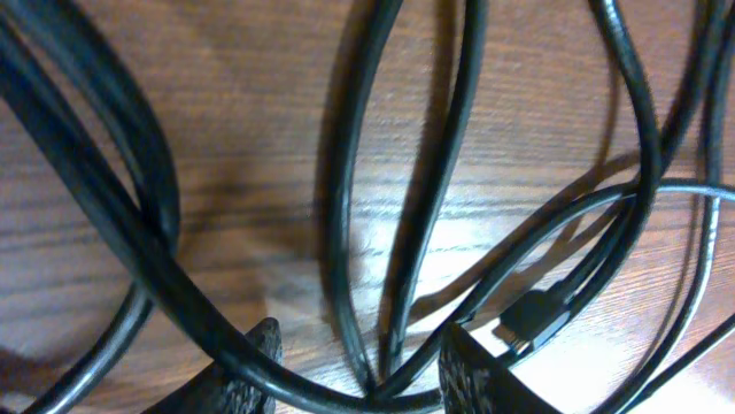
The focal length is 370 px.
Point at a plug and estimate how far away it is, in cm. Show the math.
Position in the image: (534, 317)
Edge pixels: (506, 343), (557, 297)
Apparent size = √((557 - 506)² + (343 - 297)²) = 69 px
Real size ≈ 2.5 cm
Distance = focal length · real size / apparent size = 370 · 2.5 / 69 = 13.4 cm
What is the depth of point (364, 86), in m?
0.088
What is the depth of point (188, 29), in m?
0.072
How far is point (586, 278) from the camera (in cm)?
14.6
